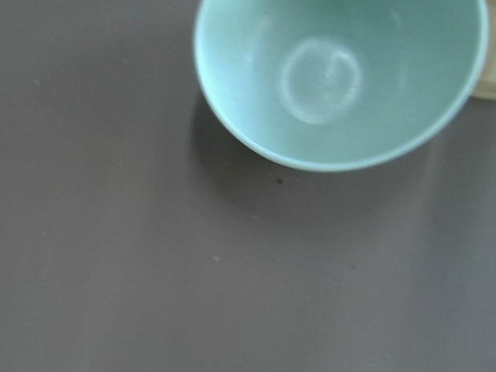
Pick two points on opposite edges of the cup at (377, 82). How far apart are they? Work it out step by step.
Real size ≈ 12.5 cm
Endpoints: (200, 82), (475, 82)
Apparent size = 475 - 200 = 275 px
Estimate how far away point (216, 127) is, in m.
0.302
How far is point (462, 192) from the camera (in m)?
0.278
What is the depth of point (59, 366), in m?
0.307
